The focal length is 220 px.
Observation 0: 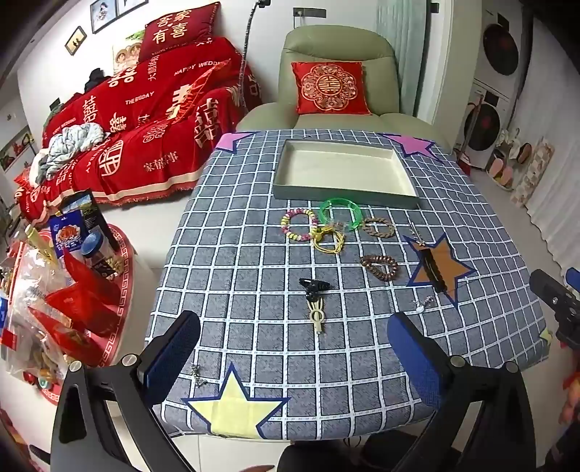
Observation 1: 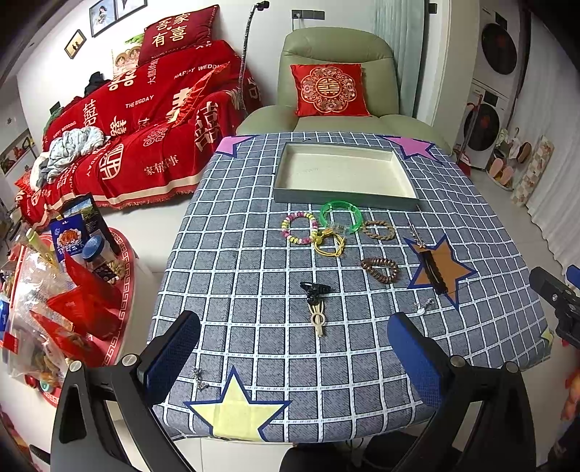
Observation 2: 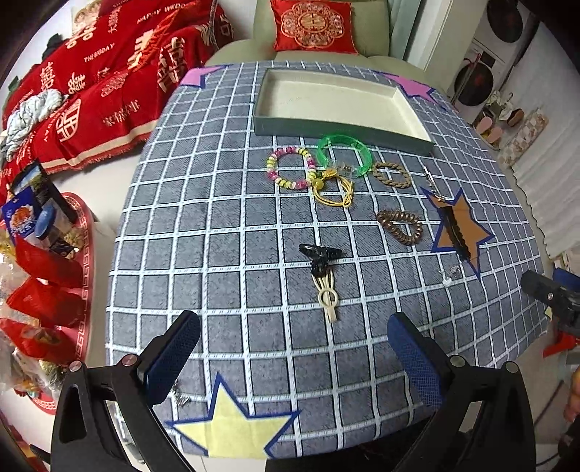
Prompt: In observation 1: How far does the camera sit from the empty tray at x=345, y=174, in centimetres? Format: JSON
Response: {"result_cm": 48.6}

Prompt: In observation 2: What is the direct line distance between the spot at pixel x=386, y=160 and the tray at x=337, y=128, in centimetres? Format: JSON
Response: {"result_cm": 8.6}

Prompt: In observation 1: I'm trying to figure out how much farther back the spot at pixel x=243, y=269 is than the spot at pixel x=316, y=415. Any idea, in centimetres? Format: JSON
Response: {"result_cm": 13.2}

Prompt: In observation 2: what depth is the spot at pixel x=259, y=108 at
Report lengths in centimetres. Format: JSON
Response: {"result_cm": 29.6}

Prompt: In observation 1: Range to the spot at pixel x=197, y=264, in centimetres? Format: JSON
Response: {"result_cm": 34.7}

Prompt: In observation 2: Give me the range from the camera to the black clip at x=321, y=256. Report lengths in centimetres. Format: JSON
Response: {"result_cm": 21.1}

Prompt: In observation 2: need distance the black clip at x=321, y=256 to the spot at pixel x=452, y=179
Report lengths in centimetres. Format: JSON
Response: {"result_cm": 29.3}

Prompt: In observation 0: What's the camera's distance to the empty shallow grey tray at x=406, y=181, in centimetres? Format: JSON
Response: {"result_cm": 44.1}

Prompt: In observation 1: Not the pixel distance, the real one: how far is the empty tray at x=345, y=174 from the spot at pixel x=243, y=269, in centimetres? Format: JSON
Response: {"result_cm": 31.9}

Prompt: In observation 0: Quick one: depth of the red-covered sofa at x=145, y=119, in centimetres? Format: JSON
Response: {"result_cm": 123.1}

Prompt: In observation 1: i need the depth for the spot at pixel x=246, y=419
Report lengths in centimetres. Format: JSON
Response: {"result_cm": 20.4}

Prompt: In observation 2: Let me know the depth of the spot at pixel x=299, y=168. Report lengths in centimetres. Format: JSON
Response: {"result_cm": 27.4}

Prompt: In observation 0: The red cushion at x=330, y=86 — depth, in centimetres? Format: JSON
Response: {"result_cm": 97.7}

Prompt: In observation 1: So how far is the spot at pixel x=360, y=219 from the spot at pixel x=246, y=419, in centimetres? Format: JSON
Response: {"result_cm": 35.9}

